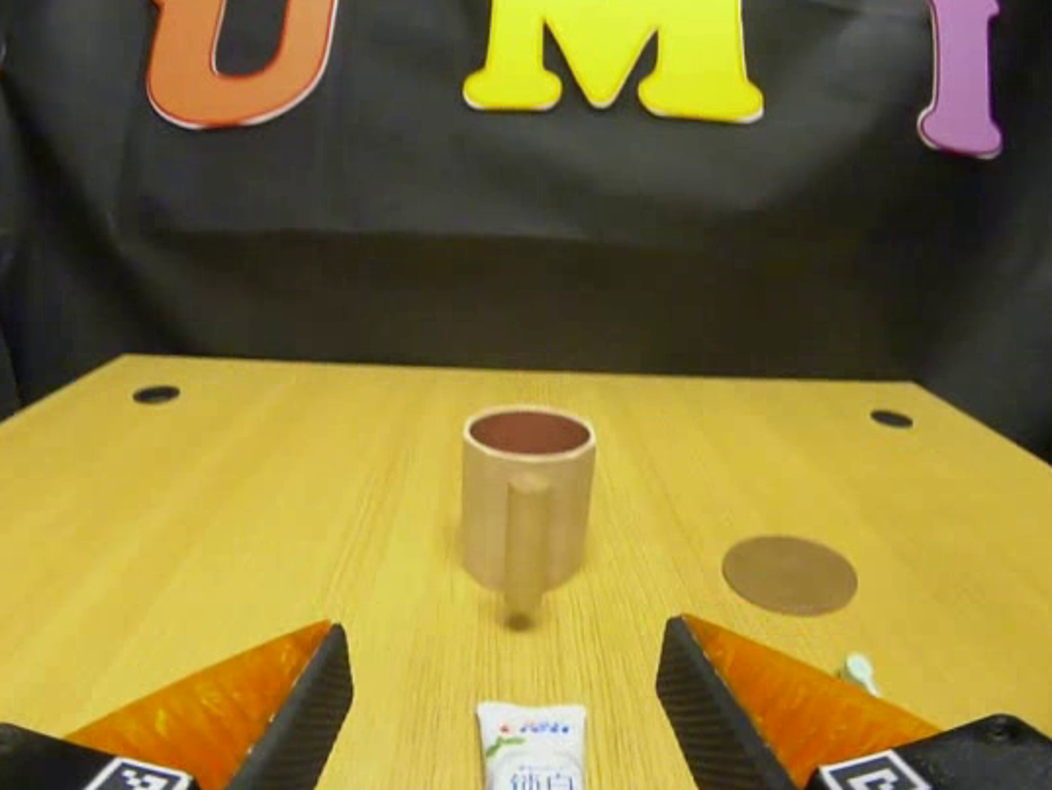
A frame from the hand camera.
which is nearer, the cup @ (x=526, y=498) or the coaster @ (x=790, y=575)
The cup
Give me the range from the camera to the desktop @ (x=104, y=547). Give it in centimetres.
About 32.8 centimetres
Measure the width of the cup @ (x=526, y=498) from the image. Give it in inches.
About 2.6 inches
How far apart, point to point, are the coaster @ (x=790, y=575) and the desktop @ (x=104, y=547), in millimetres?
About 435 millimetres
